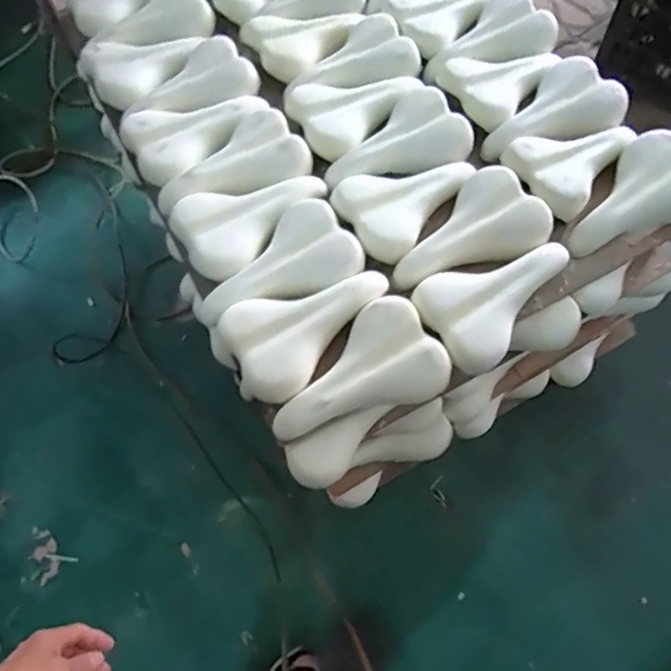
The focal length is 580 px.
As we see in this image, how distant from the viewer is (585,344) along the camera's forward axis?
4.104 ft

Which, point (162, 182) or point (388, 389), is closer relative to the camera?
point (388, 389)

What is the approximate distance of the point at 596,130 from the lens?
1034 mm

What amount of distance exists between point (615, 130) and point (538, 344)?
438mm

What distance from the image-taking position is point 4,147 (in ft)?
5.822

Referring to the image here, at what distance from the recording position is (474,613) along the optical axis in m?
1.283

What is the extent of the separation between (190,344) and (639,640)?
4.116 ft

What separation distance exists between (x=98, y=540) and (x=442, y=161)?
3.766ft

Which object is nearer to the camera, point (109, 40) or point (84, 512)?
point (109, 40)

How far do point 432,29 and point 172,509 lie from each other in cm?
121.6

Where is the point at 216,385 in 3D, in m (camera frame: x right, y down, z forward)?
(-0.312, 0.132, 1.512)

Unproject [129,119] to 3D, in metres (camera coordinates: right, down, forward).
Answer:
(-0.358, -0.376, 1.003)

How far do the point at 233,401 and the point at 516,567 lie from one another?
777 millimetres

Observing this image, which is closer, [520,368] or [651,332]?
[520,368]

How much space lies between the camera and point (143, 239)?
66.35 inches

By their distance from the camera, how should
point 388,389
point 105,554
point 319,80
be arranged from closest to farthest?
point 388,389 < point 319,80 < point 105,554

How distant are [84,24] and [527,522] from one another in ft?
4.674

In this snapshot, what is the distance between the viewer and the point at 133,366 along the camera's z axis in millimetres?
1541

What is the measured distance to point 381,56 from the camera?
3.547ft

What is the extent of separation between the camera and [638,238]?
0.974 meters

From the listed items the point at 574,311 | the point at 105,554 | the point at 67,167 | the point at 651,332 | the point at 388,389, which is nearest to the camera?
the point at 388,389

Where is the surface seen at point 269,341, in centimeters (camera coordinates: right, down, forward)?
(-9.5, 0.9, 82.5)

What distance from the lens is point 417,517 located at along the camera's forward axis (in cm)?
137.5
